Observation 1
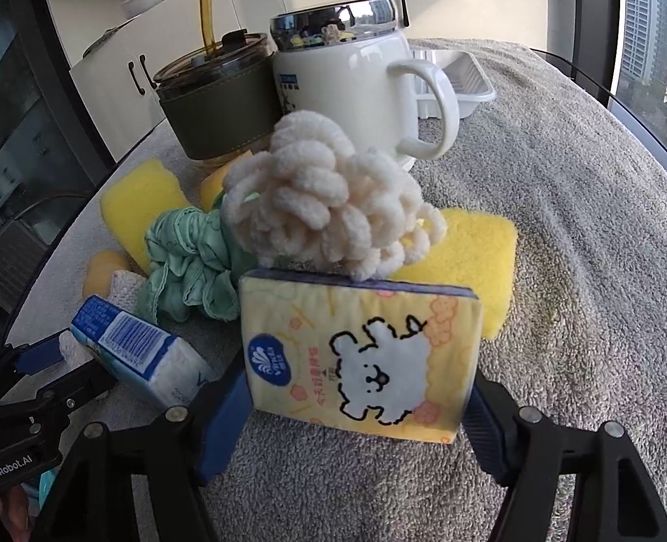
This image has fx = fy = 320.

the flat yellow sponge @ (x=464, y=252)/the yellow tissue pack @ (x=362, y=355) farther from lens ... The flat yellow sponge
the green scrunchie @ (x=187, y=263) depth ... 5 inches
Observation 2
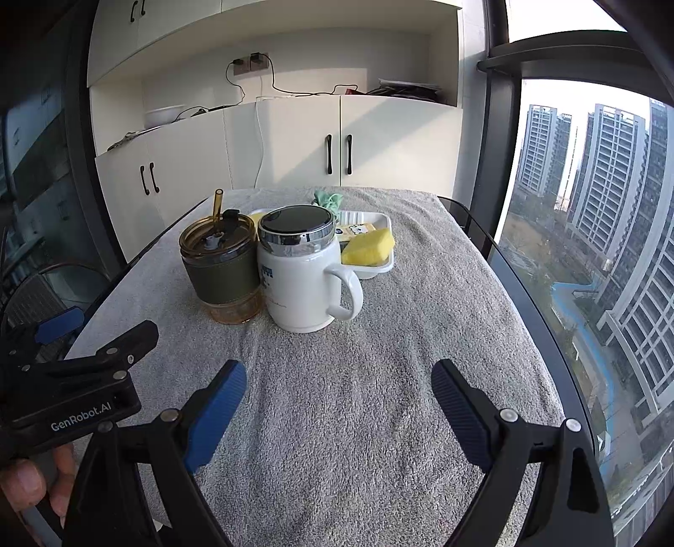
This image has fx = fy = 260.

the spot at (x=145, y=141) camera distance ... 26 inches
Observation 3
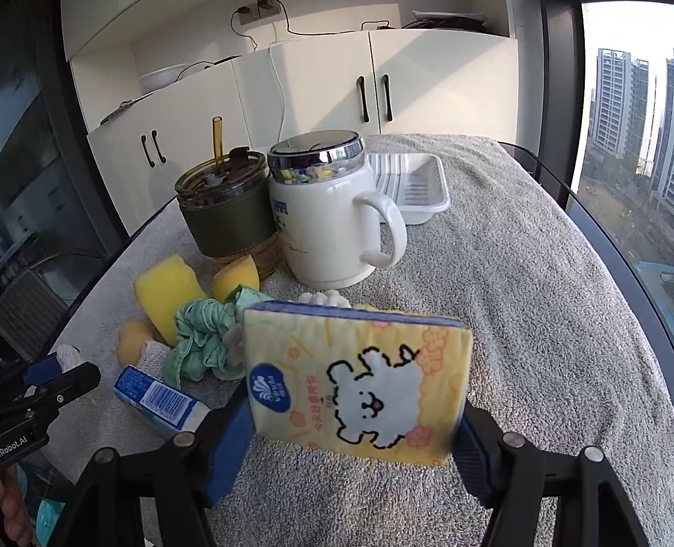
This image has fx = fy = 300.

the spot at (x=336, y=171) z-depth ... 8 inches
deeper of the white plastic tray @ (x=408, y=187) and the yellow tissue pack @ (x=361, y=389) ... The white plastic tray
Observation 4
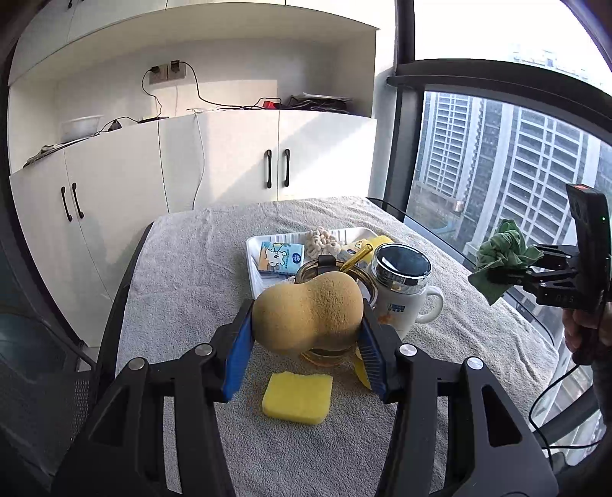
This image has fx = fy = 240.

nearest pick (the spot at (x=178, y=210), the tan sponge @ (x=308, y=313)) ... The tan sponge @ (x=308, y=313)
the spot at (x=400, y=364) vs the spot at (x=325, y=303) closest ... The spot at (x=400, y=364)
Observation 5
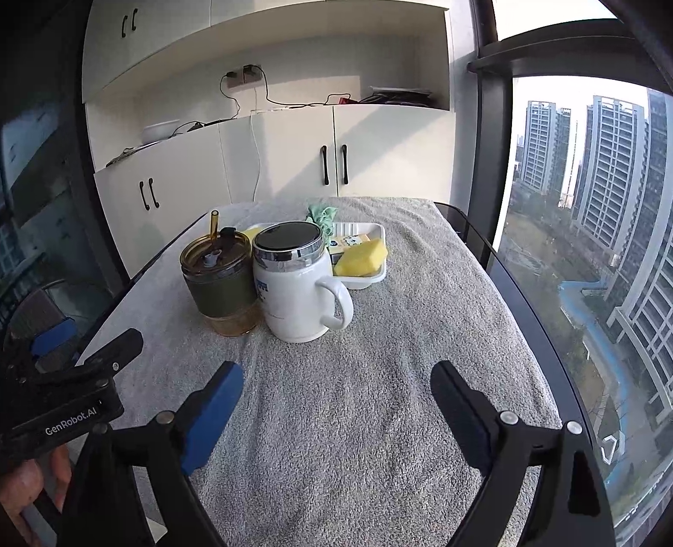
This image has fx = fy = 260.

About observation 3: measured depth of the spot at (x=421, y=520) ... 4 inches
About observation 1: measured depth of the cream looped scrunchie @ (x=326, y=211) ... 3 inches
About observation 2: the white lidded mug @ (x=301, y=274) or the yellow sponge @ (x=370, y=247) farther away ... The yellow sponge
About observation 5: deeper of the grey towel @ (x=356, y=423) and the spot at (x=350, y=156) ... The spot at (x=350, y=156)
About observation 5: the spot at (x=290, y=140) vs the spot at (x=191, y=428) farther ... The spot at (x=290, y=140)
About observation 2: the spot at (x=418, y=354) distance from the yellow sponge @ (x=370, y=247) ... 6 inches
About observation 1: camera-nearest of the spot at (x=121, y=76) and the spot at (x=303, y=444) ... The spot at (x=303, y=444)
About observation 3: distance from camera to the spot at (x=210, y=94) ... 28 inches
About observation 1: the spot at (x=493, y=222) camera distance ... 5 inches
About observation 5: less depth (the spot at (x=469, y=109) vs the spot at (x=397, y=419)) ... The spot at (x=397, y=419)
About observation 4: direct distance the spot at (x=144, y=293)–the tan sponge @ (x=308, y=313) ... 15 inches
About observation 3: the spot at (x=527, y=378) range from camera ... 6 inches
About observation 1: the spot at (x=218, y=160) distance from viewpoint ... 8 inches
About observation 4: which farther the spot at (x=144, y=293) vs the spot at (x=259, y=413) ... The spot at (x=144, y=293)
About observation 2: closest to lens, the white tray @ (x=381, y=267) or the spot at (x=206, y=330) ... The spot at (x=206, y=330)
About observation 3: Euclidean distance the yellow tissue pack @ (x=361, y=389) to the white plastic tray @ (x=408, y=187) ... 14 inches
